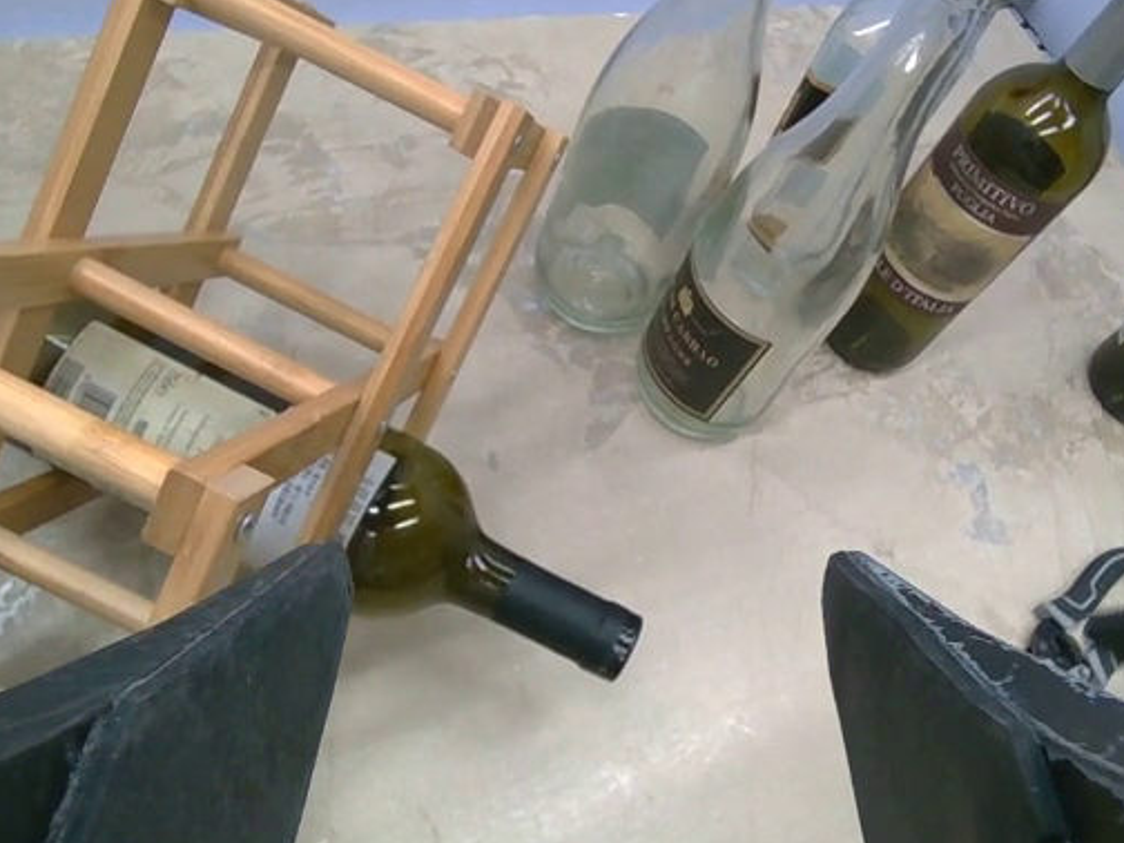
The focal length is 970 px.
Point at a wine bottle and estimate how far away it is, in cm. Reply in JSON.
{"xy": [663, 130], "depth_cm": 44.8}
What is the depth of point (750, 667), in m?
0.49
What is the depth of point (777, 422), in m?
0.58
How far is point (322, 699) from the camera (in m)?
0.13
